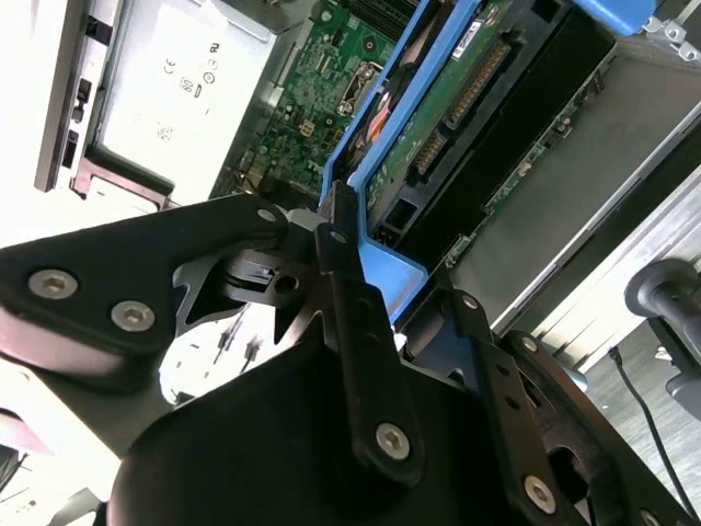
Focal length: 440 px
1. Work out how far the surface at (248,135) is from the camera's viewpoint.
14.8 inches
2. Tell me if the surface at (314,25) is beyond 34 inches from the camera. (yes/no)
no
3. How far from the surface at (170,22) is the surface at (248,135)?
5.5 inches
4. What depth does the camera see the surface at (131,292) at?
2.9 inches
